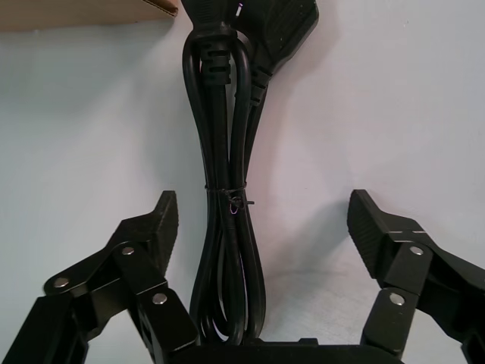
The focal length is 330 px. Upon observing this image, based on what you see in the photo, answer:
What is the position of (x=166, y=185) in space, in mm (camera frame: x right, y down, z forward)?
(-48, 2, 207)

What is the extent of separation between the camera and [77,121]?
0.226 meters

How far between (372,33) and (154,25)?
11.8 cm

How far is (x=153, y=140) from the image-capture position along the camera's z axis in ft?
0.669

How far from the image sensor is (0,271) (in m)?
0.298

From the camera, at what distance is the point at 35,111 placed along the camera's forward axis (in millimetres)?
240

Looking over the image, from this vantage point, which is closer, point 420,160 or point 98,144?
point 420,160

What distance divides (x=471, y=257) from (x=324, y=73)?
110 millimetres

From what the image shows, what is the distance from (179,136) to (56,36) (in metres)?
0.113

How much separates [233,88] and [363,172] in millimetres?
74

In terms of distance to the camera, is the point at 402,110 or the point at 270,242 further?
the point at 270,242

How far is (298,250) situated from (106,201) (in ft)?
0.450

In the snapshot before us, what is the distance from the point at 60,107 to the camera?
0.752 ft

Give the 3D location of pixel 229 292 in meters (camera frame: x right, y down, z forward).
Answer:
(-0.006, 0.052, 0.155)

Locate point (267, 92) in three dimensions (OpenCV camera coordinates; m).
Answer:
(0.013, -0.046, 0.171)

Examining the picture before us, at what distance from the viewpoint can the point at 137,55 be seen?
197 mm

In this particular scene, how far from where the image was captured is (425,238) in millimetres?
118

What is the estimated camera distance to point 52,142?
0.785ft

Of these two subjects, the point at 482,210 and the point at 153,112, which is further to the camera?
the point at 153,112

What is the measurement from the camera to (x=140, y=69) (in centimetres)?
19.8
